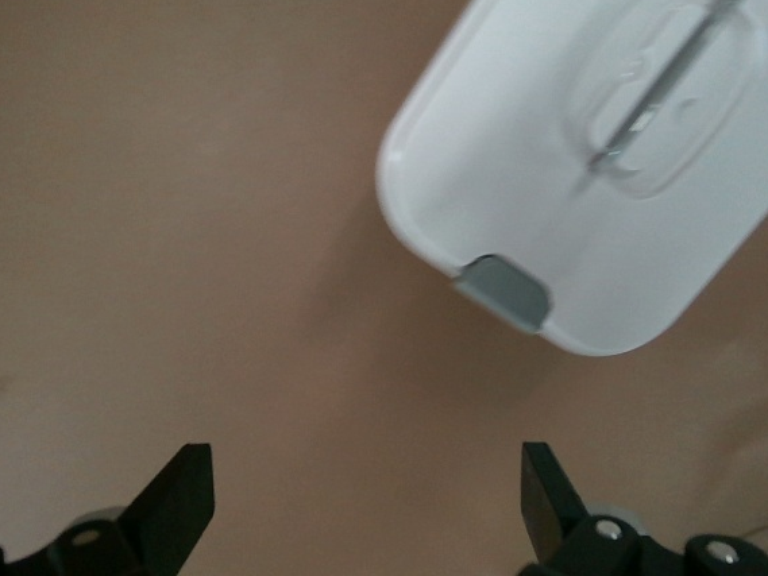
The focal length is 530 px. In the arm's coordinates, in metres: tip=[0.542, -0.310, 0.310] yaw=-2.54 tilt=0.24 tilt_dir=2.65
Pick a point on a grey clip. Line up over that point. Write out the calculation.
Grey clip: pixel (505, 290)
Going straight down, the gripper lands at: (348, 223)
Error right in the image ≈ 0.090 m
Error up in the image ≈ -0.005 m
Image right, in the arm's axes = (cos(yaw), sin(yaw)) = (cos(-2.54), sin(-2.54)) = (-0.824, -0.566)
Image up, in the arm's axes = (-sin(yaw), cos(yaw)) = (0.566, -0.824)
Move = error right · image right + error up · image up = 0.090 · (-0.824, -0.566) + (-0.005) · (0.566, -0.824) = (-0.077, -0.047) m
Target = tip + move = (0.542, -0.310) + (-0.077, -0.047) = (0.465, -0.357) m
Length of the move = √((-0.077)² + (-0.047)²) = 0.090 m
Lined up before moving (within 0.02 m)? 0.090 ≥ 0.02, so no
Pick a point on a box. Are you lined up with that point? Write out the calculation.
Box: pixel (545, 184)
Going straight down, the gripper lands at: (348, 223)
Error right in the image ≈ 0.116 m
Error up in the image ≈ 0.056 m
Image right, in the arm's axes = (cos(yaw), sin(yaw)) = (cos(-2.54), sin(-2.54)) = (-0.824, -0.566)
Image up, in the arm's axes = (-sin(yaw), cos(yaw)) = (0.566, -0.824)
Move = error right · image right + error up · image up = 0.116 · (-0.824, -0.566) + 0.056 · (0.566, -0.824) = (-0.064, -0.112) m
Target = tip + move = (0.542, -0.310) + (-0.064, -0.112) = (0.478, -0.422) m
Length of the move = √((-0.064)² + (-0.112)²) = 0.129 m
Lined up (within 0.02 m)? 0.129 ≥ 0.02, so no
